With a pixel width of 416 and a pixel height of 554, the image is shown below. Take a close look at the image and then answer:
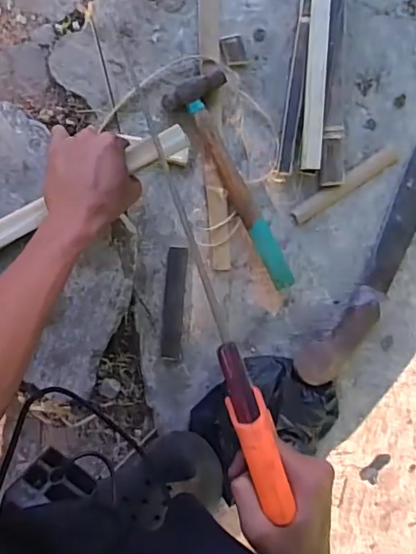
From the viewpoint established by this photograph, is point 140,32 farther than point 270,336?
No

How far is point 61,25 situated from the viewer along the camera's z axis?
0.605 metres

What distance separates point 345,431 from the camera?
0.735 meters

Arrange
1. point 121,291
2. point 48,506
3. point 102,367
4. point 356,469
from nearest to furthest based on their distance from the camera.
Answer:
point 48,506, point 121,291, point 102,367, point 356,469

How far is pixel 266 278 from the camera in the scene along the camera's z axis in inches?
26.68

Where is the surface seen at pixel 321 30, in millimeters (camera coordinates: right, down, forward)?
(137, -300, 635)

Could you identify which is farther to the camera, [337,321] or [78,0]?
[337,321]

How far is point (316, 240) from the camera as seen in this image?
0.690 meters

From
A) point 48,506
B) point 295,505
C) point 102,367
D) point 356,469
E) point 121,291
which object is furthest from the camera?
point 356,469

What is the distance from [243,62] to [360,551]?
70.2cm

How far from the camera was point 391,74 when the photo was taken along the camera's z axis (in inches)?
27.05

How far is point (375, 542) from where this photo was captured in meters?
0.767

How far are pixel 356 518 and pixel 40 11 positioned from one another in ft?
2.628

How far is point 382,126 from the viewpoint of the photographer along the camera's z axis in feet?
2.271

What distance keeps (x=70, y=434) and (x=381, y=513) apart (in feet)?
1.523

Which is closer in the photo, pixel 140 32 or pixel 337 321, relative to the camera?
pixel 140 32

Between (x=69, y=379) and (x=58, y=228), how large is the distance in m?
0.226

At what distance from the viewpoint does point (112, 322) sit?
0.610 m

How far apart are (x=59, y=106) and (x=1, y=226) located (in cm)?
17.2

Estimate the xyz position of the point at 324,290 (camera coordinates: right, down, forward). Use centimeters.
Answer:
(15.4, 1.9, 69.7)

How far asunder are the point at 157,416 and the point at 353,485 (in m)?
0.304

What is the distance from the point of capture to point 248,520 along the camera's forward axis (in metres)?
0.420

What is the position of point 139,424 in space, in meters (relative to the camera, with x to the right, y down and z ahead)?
(-0.095, 0.202, 0.692)
